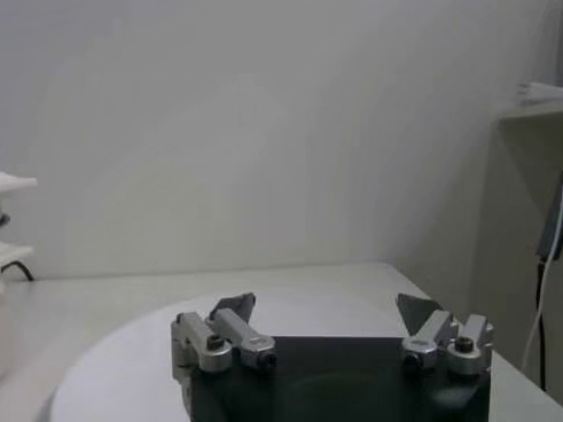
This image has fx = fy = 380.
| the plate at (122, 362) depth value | 37.2 cm. |
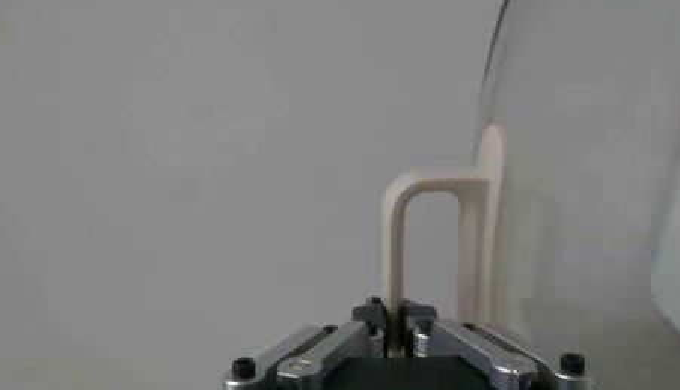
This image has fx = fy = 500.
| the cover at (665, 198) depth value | 50.6 cm. |
